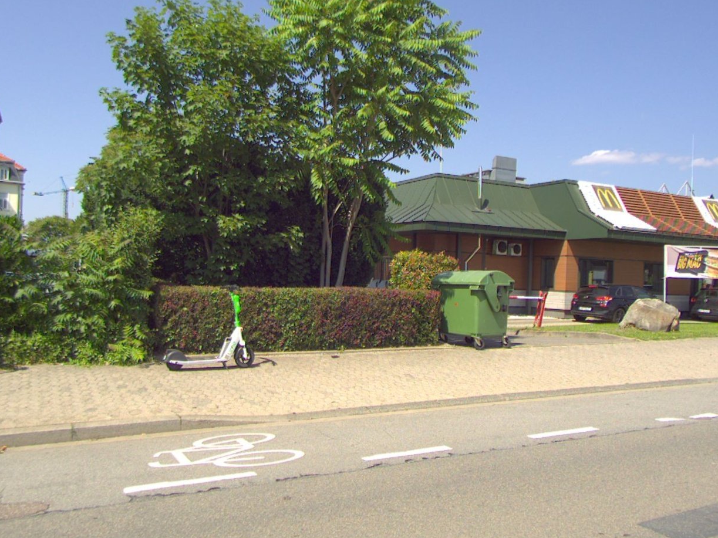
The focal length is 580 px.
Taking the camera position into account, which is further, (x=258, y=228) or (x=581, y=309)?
(x=581, y=309)

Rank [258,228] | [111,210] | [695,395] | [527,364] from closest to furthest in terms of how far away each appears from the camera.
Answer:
[695,395] → [111,210] → [527,364] → [258,228]

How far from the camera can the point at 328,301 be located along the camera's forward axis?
977 centimetres

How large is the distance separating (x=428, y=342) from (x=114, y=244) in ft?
19.1

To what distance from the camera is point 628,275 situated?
26.0m

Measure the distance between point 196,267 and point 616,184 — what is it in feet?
69.1

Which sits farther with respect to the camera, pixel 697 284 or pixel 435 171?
pixel 697 284

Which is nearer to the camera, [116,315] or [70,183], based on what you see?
[116,315]

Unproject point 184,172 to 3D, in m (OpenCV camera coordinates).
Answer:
(-3.01, -1.61, 9.72)

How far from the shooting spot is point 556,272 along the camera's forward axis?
24164mm

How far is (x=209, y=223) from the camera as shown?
10.3m

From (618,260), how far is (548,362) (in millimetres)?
17626

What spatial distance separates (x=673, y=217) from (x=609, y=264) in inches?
130

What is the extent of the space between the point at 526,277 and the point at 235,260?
17570mm

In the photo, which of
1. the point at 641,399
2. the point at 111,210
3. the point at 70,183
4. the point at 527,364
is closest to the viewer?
the point at 641,399

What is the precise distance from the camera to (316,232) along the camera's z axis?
1257 cm

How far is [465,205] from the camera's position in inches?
893

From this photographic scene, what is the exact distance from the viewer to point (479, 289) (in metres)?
11.1

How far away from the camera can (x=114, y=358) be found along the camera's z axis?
25.7 ft

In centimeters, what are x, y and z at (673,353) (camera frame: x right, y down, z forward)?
(594, 155, 1168)

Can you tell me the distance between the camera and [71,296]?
25.2 feet

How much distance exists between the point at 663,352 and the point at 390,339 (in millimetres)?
5417

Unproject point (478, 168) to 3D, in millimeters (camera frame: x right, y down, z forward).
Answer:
(5317, -4394, 26843)
